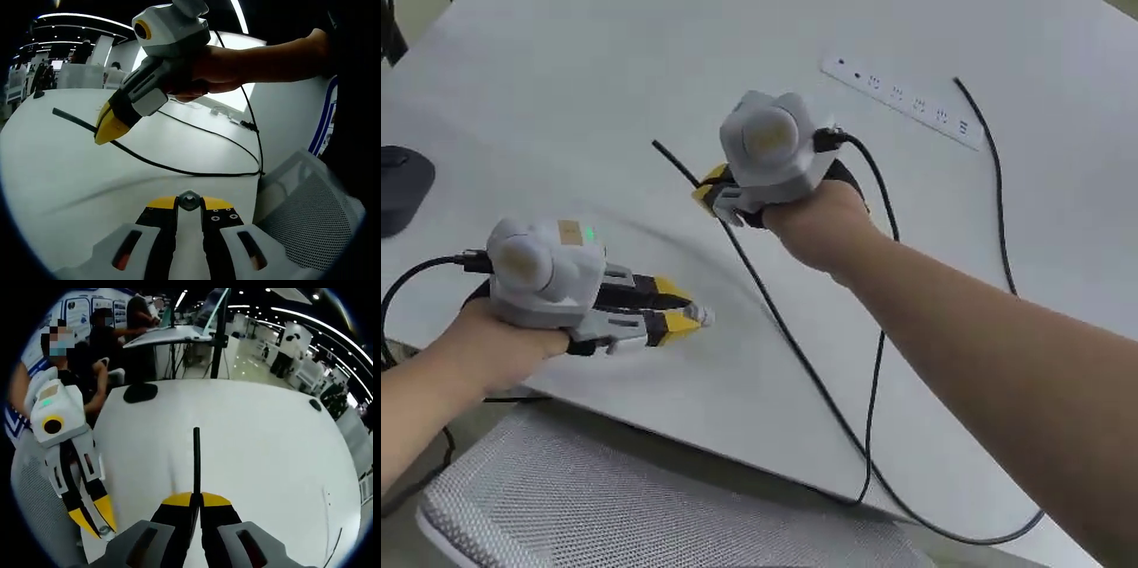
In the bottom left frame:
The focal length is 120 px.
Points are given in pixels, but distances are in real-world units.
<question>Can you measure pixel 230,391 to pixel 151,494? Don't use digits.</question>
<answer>Thirty-four centimetres.</answer>
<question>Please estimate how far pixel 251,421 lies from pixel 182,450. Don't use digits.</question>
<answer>Eighteen centimetres.</answer>
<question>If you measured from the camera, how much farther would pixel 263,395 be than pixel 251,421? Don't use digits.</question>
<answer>Nine centimetres.</answer>
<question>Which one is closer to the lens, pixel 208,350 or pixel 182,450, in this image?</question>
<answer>Pixel 182,450.</answer>
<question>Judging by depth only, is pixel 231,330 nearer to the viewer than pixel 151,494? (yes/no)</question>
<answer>No.</answer>
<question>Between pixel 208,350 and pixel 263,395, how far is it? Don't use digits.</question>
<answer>One hundred sixty-six centimetres.</answer>
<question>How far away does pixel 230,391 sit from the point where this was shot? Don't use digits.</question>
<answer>Thirty-five centimetres.</answer>
